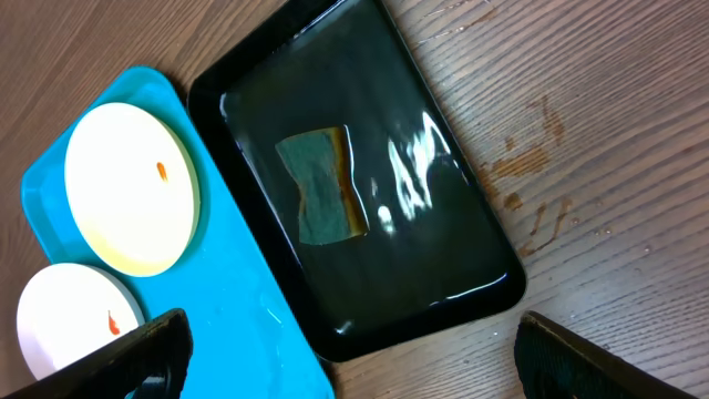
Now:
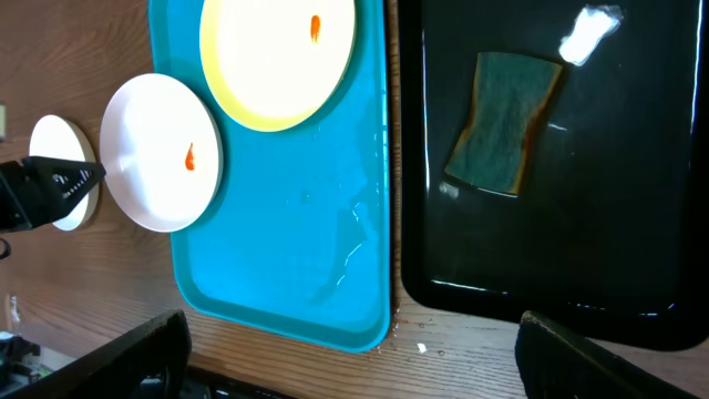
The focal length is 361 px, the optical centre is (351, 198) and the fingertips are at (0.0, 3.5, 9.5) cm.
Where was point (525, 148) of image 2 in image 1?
[345, 197]
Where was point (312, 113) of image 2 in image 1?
[189, 240]
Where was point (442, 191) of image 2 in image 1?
[306, 258]
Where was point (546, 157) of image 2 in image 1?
[362, 196]
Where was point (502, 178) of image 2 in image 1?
[339, 229]
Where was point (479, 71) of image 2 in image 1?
[283, 157]
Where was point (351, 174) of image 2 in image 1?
[243, 276]
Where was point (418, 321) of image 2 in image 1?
[357, 374]
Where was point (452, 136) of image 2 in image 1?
[291, 214]
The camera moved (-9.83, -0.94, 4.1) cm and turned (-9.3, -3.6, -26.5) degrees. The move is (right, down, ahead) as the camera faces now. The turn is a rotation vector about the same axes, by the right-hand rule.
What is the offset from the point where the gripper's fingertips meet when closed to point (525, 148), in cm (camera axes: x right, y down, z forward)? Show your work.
In image 1: (345, 197)
Lens distortion: small
Without the rotation = (345, 197) rotated by (9.3, 3.6, 26.5) degrees = (382, 142)
Shift in x = 382 - 525 = -143 px
Pixels from centre = 382 - 351 = 31 px
Depth = (focal length * move right - pixels from centre * move ahead) / shift = (361 * (-9.83) - 31 * 4.1) / (-143) = (-3548.63 - 127.1) / (-143) = -3675.73 / (-143) = 25.7 cm
Right of the camera = (x - centre x) * depth / focal length = (525 - 351) * 25.7 / 361 = 12.4 cm
Down from the camera = (y - centre y) * depth / focal length = (148 - 198) * 25.7 / 361 = -3.6 cm
Offset = (right, down, depth) - fingertips = (12.4, -3.6, 25.7) - (0.0, 3.5, 9.5) = (12.4, -7.1, 16.2) cm
Between the fingers? no
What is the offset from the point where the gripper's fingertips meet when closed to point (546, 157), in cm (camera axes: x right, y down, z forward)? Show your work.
In image 1: (362, 196)
Lens distortion: small
Without the rotation = (362, 196) rotated by (9.3, 3.6, 26.5) degrees = (398, 149)
Shift in x = 398 - 546 = -148 px
Pixels from centre = 398 - 351 = 47 px
Depth = (focal length * move right - pixels from centre * move ahead) / shift = (361 * (-9.83) - 47 * 4.1) / (-148) = (-3548.63 - 192.7) / (-148) = -3741.33 / (-148) = 25.3 cm
Right of the camera: about 13.8 cm
Down from the camera: about -2.8 cm
Offset = (right, down, depth) - fingertips = (13.8, -2.8, 25.3) - (0.0, 3.5, 9.5) = (13.8, -6.3, 15.8) cm
Between the fingers? no
